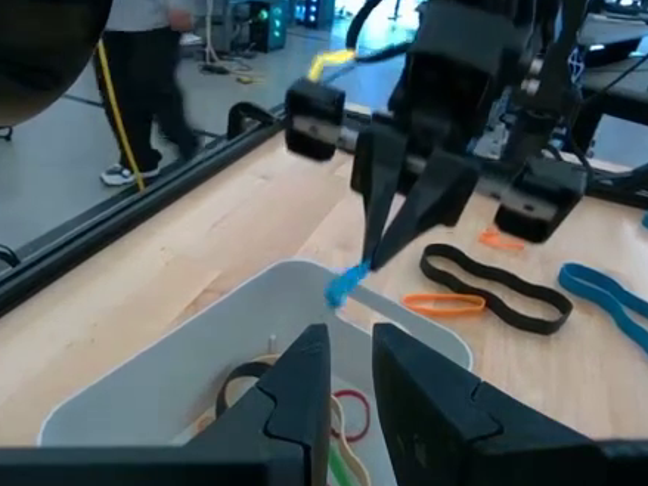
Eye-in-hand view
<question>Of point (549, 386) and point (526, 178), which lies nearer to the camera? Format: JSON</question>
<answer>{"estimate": "point (526, 178)"}</answer>
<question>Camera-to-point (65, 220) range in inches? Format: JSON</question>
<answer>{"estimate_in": 77.3}</answer>
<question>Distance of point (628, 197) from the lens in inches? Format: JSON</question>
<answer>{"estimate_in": 26.7}</answer>
